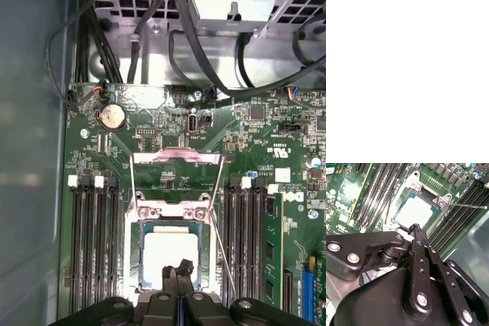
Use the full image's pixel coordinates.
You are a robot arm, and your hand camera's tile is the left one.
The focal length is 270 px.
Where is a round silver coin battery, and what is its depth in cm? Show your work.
Location: (112, 115)
Edge pixels: (104, 107), (122, 126)
Size in the image = √((122 − 104)² + (126 − 107)²) = 26 px
True size ≈ 2.2 cm
Depth = focal length × true size / size in the image = 270 × 2.2 / 26 = 22.8 cm
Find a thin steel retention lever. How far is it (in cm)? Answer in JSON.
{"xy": [222, 252], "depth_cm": 22.2}
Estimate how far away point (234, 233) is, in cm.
22.4
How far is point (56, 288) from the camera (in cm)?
22.1
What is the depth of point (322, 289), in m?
0.204
